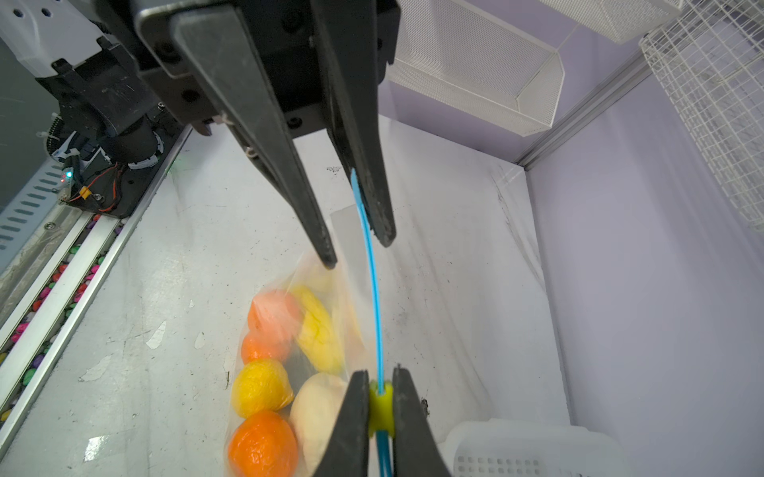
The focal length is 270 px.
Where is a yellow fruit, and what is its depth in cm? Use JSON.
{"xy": [261, 390], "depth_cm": 26.6}
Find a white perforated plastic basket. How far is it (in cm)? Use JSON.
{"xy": [468, 60], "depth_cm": 50.0}
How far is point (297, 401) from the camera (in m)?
0.267
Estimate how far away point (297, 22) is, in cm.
9.5
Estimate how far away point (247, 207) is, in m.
0.420
